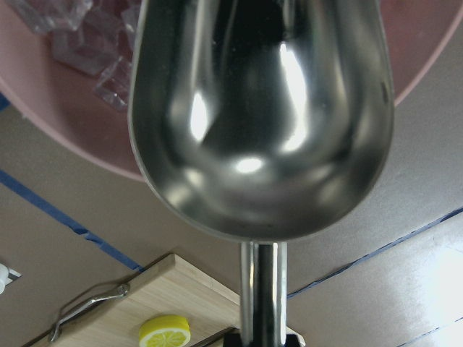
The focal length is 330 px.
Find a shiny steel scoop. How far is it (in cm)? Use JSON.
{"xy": [262, 101], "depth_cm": 10.7}
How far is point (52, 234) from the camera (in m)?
0.294
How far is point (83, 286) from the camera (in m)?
0.346
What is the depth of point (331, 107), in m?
0.112
